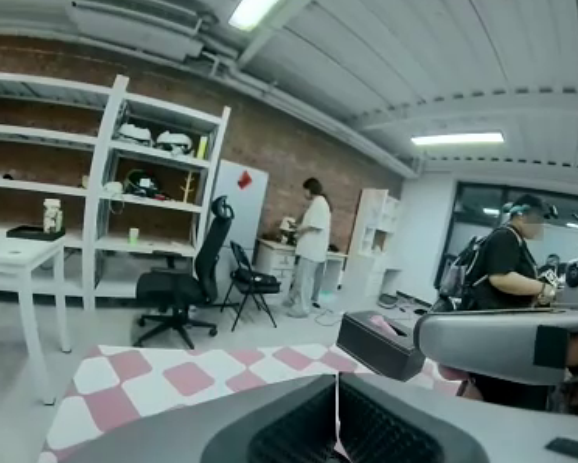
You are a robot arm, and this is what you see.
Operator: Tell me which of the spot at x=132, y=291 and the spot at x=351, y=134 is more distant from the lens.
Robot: The spot at x=351, y=134
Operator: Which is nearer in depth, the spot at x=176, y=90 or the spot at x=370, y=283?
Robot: The spot at x=176, y=90
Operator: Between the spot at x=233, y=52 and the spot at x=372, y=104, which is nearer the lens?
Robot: The spot at x=233, y=52
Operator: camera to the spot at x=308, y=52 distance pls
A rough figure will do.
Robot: 8 ft
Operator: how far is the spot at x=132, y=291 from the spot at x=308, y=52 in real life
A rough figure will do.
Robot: 10 ft
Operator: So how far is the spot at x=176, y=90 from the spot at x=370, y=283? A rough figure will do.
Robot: 13 ft
